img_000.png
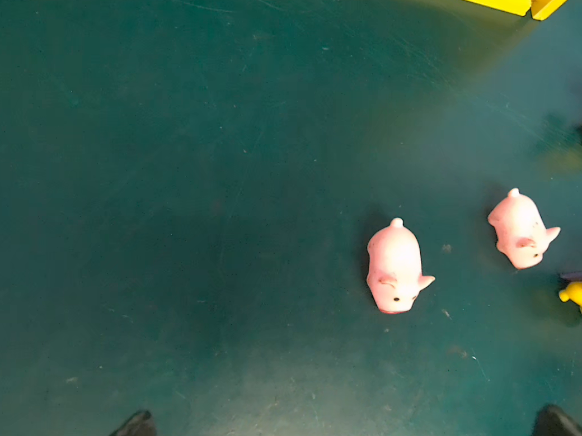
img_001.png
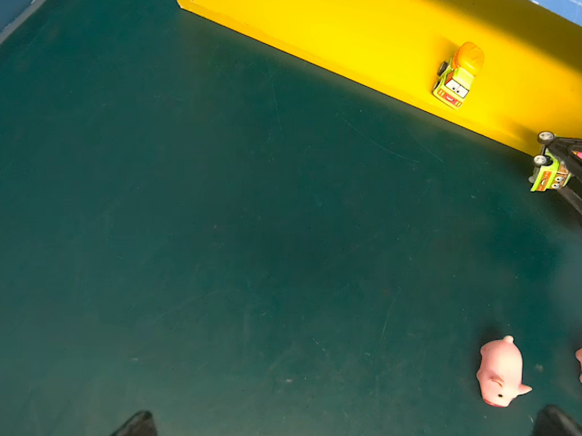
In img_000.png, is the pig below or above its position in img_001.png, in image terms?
above
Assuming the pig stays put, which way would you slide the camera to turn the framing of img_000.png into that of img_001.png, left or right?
left
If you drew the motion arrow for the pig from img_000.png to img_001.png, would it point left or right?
right
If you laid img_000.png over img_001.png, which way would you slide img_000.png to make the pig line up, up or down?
down
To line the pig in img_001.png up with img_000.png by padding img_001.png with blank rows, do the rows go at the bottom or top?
bottom
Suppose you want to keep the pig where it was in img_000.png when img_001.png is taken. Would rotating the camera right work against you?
no
